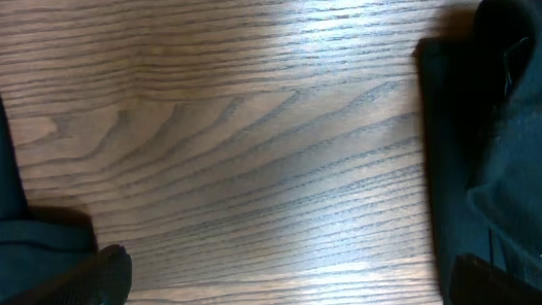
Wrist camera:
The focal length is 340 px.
Can you tell how far the spot at pixel (108,36) is from the camera? (Unit: cm)
17.1

Report the depth value at the spot at pixel (36,90). (Unit: cm)
18.1

Which is closer: the spot at pixel (313,53), the spot at pixel (129,199)?
spot at pixel (313,53)

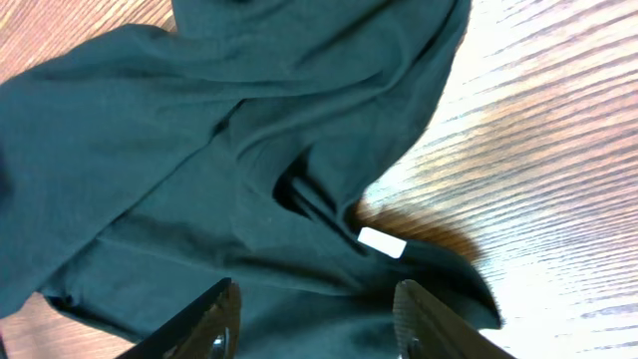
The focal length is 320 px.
Can you tell how far the spot at pixel (454,68) is from the camera? (Unit: cm)
18.2

Report the depth value at the white tag @ (380,242). (Unit: cm)
22.0

Which is closer: the spot at pixel (98,284), the spot at pixel (253,156)?
spot at pixel (253,156)

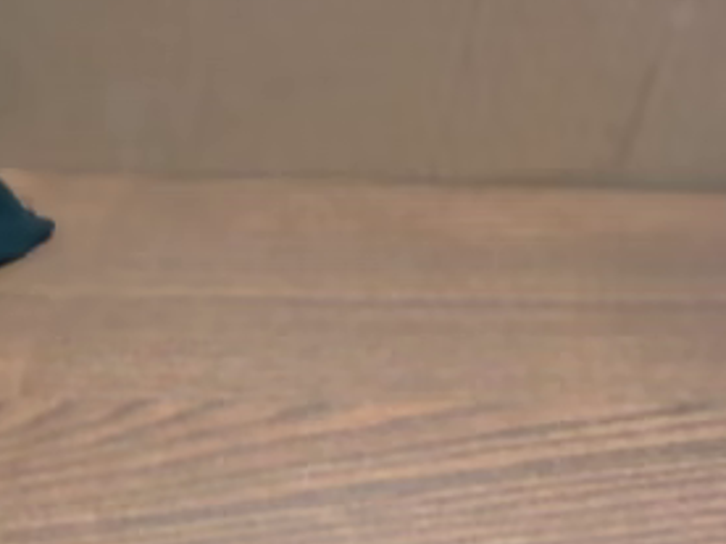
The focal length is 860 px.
Can you tell how far the spot at pixel (540,337) is from the camera? (Unit: cm)
47.0

Report the depth value at the spot at pixel (572,35). (Unit: cm)
59.9

Which is closer: the spot at pixel (514,193), the spot at pixel (111,358)?
spot at pixel (111,358)

